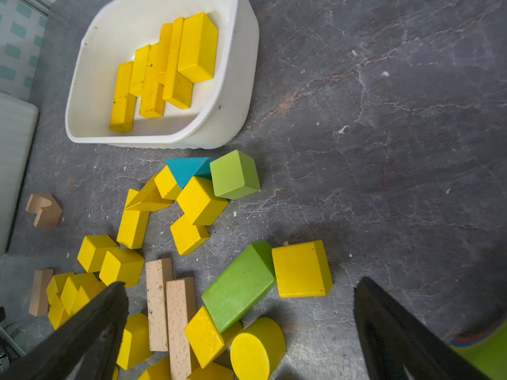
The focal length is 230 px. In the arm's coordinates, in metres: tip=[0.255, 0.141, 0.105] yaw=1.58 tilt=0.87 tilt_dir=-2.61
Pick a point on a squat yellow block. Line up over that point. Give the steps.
Squat yellow block: at (302, 273)
Where the gripper would land: (289, 277)
Offset right in the image ≈ 0.009 m
Offset up in the image ≈ 0.003 m
Image right, in the arm's axes = (cos(yaw), sin(yaw)) = (cos(1.58), sin(1.58)) = (-0.009, 1.000)
Image up, in the arm's axes = (-sin(yaw), cos(yaw)) = (-1.000, -0.009)
Move = offset right × image right + offset up × image up = 0.009 × (-0.009, 1.000) + 0.003 × (-1.000, -0.009) = (-0.003, 0.009) m
Target = tip + move = (0.255, 0.141) + (-0.003, 0.009) = (0.252, 0.150) m
Distance to move = √((-0.003)² + 0.009²) = 0.009 m
Lined up already (within 0.02 m)? 0.009 < 0.02, so yes
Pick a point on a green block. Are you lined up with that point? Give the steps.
Green block: at (246, 280)
Where the gripper would land: (289, 277)
Offset right in the image ≈ -0.033 m
Offset up in the image ≈ -0.005 m
Image right, in the arm's axes = (cos(yaw), sin(yaw)) = (cos(1.58), sin(1.58)) = (-0.009, 1.000)
Image up, in the arm's axes = (-sin(yaw), cos(yaw)) = (-1.000, -0.009)
Move = offset right × image right + offset up × image up = -0.033 × (-0.009, 1.000) + (-0.005) × (-1.000, -0.009) = (0.005, -0.033) m
Target = tip + move = (0.255, 0.141) + (0.005, -0.033) = (0.260, 0.108) m
Distance to move = √(0.005² + (-0.033)²) = 0.033 m
Lined up (within 0.02 m)? 0.033 ≥ 0.02, so no
